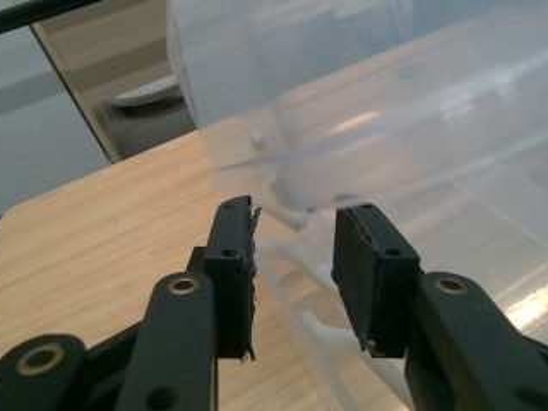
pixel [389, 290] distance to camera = 8 centimeters
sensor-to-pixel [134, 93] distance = 181 centimeters
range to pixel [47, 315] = 31 centimeters
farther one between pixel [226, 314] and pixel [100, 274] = pixel [100, 274]
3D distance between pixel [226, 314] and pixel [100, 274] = 30 centimeters
